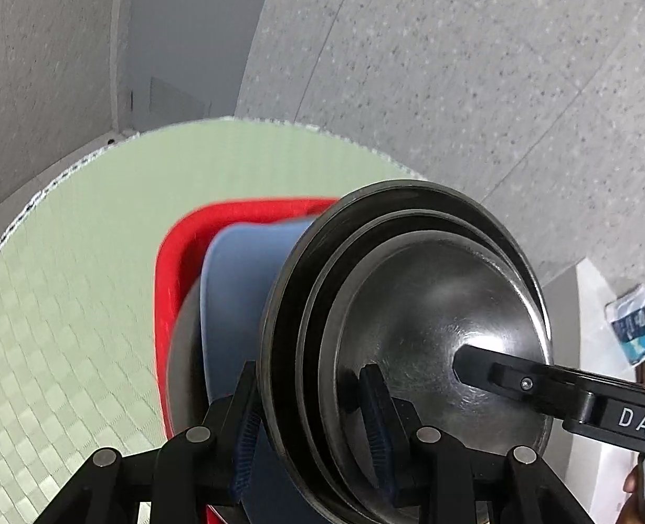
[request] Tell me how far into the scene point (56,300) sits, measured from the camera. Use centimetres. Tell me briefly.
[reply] Its depth is about 21.8 cm.
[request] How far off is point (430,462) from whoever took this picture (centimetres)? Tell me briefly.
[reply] About 6.5 cm from the camera.
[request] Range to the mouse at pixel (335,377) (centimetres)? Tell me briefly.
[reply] I don't see the mouse anywhere in the frame.
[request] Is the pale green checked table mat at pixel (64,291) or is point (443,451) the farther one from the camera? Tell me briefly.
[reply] Probably the pale green checked table mat at pixel (64,291).
